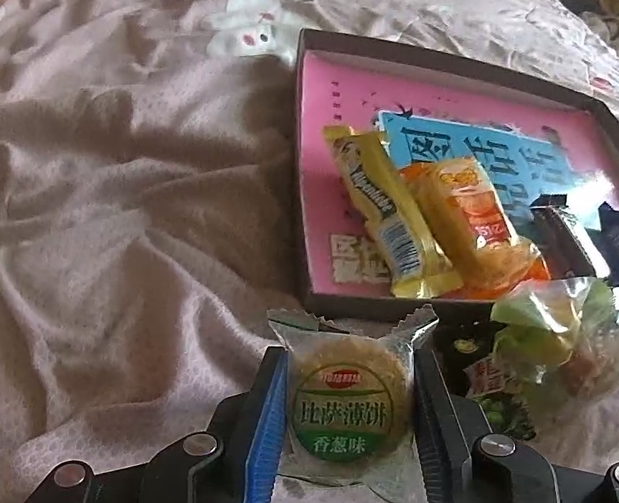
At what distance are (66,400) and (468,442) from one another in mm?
151

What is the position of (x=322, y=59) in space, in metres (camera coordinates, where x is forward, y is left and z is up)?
(0.321, -0.008, 0.148)

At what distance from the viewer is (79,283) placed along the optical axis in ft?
0.613

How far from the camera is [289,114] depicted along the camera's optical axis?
0.906ft

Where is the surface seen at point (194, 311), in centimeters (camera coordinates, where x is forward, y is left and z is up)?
(16.6, 4.5, -2.3)

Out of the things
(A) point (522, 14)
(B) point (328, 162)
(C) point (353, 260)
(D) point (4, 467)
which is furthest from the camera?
(A) point (522, 14)

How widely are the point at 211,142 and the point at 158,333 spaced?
115 mm

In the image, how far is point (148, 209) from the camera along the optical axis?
22.4 centimetres

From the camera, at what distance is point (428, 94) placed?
0.330 meters

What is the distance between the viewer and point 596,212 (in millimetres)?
291

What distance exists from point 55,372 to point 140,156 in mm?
127

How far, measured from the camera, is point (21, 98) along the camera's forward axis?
0.225 m

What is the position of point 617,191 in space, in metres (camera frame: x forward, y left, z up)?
(0.311, -0.263, 0.051)

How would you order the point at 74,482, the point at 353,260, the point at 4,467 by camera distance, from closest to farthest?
the point at 74,482
the point at 4,467
the point at 353,260

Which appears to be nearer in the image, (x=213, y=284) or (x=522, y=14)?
(x=213, y=284)

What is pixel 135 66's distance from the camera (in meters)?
0.278

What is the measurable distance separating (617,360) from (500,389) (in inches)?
2.38

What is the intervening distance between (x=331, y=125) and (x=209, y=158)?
7.5 cm

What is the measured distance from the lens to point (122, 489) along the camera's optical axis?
0.232 ft

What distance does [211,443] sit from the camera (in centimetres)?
7.9

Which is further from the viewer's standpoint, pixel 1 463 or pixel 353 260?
pixel 353 260

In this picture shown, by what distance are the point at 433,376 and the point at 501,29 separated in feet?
1.873

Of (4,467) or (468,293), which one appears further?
(468,293)
